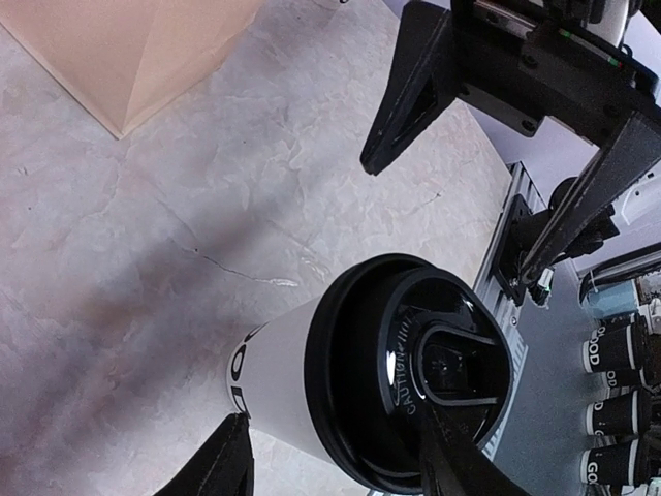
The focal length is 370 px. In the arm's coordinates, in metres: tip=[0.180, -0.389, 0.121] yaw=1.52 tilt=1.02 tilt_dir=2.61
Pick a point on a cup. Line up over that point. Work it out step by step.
Cup: pixel (338, 377)
Where the gripper would land: (336, 429)
Gap right in the image: about 0.001 m
Gap up in the image: about 0.015 m
Image right, in the arm's axes = (cos(yaw), sin(yaw)) = (cos(1.52), sin(1.52)) = (0.051, 0.999)
Image up, in the arm's axes = (-sin(yaw), cos(yaw)) = (-0.999, 0.051)
Move = gap right * image right + gap up * image up = 0.001 * (0.051, 0.999) + 0.015 * (-0.999, 0.051) = (-0.015, 0.002) m
Target = tip + move = (0.180, -0.389) + (-0.015, 0.002) = (0.165, -0.387) m
Distance to move = sqrt((-0.015)^2 + 0.002^2) = 0.015 m
Lined up to begin with (within 0.02 m)? 0.015 < 0.02, so yes
